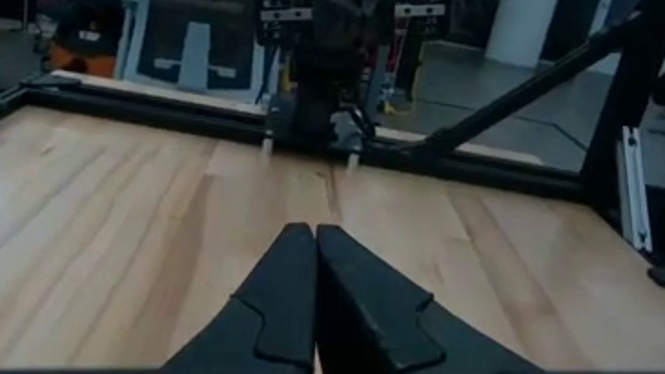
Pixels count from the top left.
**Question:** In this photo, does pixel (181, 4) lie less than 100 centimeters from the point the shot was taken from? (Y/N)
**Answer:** N.

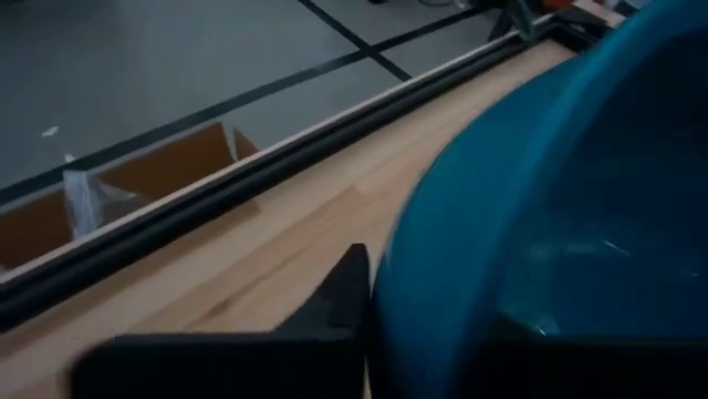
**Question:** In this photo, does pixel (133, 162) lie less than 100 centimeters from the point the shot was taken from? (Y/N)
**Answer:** Y.

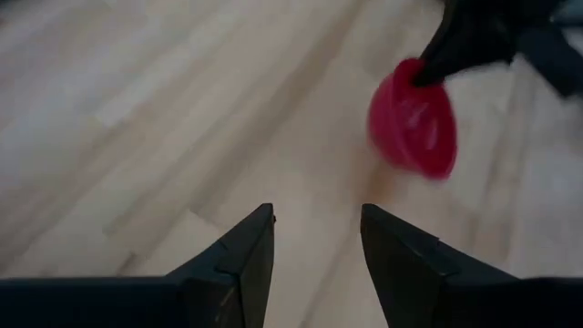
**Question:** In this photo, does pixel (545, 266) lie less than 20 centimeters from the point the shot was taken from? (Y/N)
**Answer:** N.

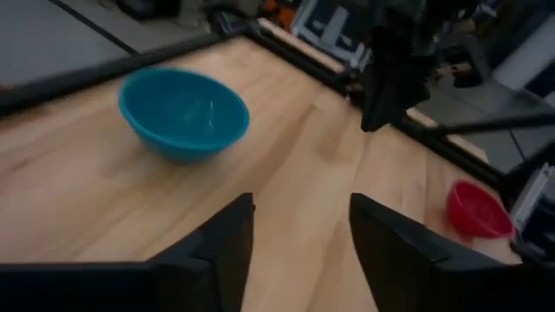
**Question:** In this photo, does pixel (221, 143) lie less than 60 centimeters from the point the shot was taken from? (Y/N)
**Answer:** Y.

